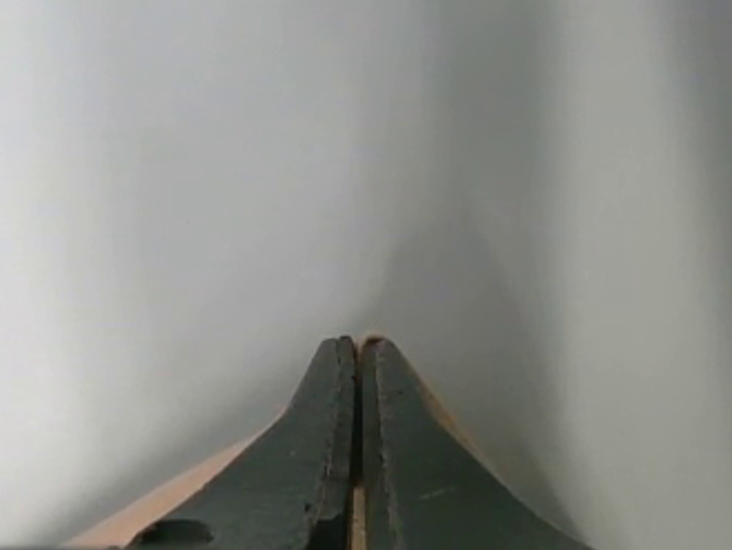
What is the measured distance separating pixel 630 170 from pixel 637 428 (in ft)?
0.170

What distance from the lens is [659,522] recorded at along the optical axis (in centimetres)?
16.3

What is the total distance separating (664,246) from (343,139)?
0.070 meters

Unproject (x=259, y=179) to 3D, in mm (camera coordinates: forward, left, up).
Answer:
(185, 23, 21)

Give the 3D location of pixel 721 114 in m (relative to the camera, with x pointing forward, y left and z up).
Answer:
(0.165, -0.070, 0.031)

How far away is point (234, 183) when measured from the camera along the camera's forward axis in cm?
18.7

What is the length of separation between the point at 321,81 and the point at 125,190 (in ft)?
0.168

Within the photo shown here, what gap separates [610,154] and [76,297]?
123 mm

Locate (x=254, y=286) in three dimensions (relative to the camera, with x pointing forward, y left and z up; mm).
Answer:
(186, 24, -2)

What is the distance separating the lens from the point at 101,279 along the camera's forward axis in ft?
0.638

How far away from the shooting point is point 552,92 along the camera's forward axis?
17.3 centimetres

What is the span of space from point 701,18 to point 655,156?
2.7 centimetres

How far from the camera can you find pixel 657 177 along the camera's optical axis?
168 millimetres

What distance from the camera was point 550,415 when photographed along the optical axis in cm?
17.0

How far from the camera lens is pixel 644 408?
0.166m

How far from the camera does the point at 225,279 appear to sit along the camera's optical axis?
187mm

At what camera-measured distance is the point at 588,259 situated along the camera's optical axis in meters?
0.171

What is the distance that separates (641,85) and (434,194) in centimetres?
4.6
